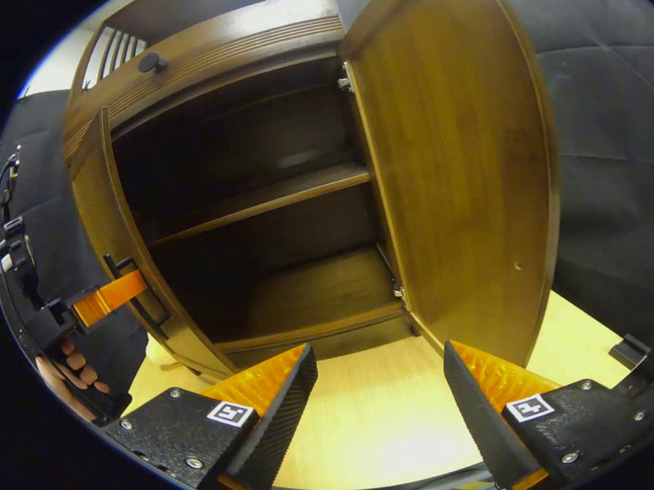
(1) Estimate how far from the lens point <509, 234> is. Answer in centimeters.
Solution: About 12.4 cm
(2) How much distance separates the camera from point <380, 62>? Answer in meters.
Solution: About 0.190 m
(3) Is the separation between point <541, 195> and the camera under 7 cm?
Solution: No
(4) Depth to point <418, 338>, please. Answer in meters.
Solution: About 0.495 m
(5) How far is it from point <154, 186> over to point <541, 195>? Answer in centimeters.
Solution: About 79.9 cm
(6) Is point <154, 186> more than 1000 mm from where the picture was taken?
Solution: No
